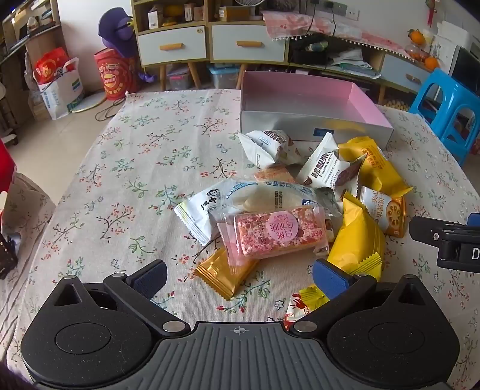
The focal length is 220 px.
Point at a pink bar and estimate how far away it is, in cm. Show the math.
Location: (276, 234)
Edges: (278, 211), (283, 252)
Size in pixels = sqrt((283 - 278)^2 + (252 - 211)^2) = 41 px
Actual size: about 3.6 cm
Depth = focal length * actual size / size in pixels = 220 * 3.6 / 41 = 19.3 cm
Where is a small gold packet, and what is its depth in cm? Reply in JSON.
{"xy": [225, 276], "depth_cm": 19.6}
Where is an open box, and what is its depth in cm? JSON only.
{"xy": [315, 126], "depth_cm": 30.1}
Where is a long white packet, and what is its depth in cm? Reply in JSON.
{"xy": [240, 201], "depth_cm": 20.5}
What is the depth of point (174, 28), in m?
0.812
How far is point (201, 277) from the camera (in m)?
0.200
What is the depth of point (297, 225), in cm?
19.1
